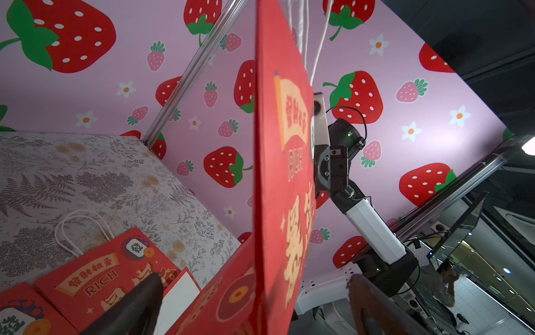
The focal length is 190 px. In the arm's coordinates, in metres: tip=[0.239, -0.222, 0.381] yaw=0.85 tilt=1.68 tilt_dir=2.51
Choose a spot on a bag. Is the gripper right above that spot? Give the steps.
Bag: pixel (82, 287)
Spot straight below the gripper: below the picture
Error right in the picture ~ -0.124 m
Error up in the picture ~ 0.182 m
Picture right, in the arm's axes = (cos(yaw), sin(yaw)) = (cos(0.85), sin(0.85)) = (0.660, 0.751)
Picture up, in the arm's axes = (-sin(yaw), cos(yaw)) = (-0.751, 0.660)
Move = error right * picture right + error up * picture up = -0.124 * (0.660, 0.751) + 0.182 * (-0.751, 0.660) = (-0.219, 0.027) m
New position = tip + move = (0.239, -0.222) + (-0.219, 0.027) = (0.020, -0.195) m
Length of the move = sqrt((-0.219)**2 + 0.027**2) = 0.221 m
Lined up (within 0.02 m)? 0.221 >= 0.02, so no
